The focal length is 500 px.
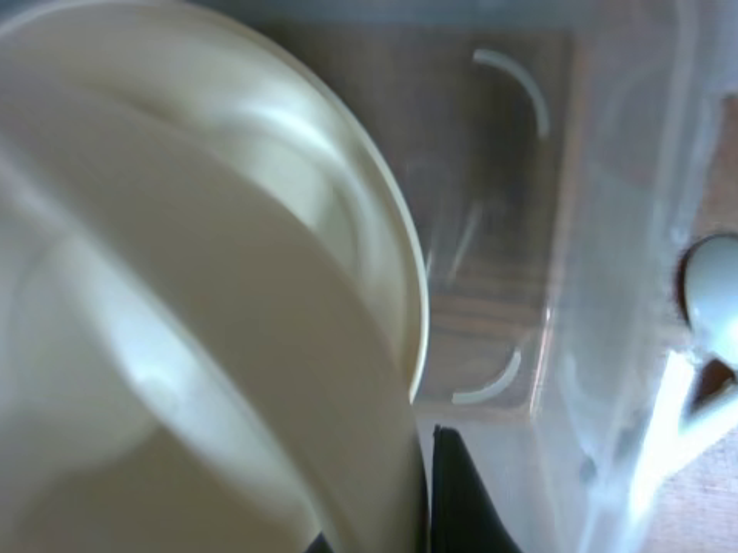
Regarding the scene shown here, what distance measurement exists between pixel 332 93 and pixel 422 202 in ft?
0.176

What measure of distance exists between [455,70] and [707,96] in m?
0.087

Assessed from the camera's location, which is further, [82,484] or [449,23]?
[449,23]

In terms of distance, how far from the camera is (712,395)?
0.654 ft

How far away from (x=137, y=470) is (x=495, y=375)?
0.145 meters

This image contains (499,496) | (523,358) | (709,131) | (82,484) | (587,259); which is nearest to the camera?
(82,484)

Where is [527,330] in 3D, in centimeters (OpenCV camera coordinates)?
(6.8, 2.3, 20.8)

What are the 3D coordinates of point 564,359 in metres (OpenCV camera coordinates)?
(0.084, 0.036, 0.209)

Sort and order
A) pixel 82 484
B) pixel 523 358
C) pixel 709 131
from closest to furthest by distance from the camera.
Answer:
pixel 82 484
pixel 709 131
pixel 523 358

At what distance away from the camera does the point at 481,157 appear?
188mm

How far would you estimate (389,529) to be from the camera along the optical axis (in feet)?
0.209

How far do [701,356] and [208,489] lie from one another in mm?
189

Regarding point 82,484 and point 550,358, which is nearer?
point 82,484

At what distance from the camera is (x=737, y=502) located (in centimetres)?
21.5

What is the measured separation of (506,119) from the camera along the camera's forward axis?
0.181 metres

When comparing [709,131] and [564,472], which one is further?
[564,472]

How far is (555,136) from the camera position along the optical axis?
0.179 metres

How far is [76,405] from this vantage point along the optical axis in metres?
0.131

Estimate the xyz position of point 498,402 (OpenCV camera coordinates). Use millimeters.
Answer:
(59, 58, 224)

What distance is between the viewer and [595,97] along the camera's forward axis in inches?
6.73

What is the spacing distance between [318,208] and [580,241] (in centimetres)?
10.3

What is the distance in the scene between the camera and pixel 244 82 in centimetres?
18.3

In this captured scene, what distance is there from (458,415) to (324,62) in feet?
0.533
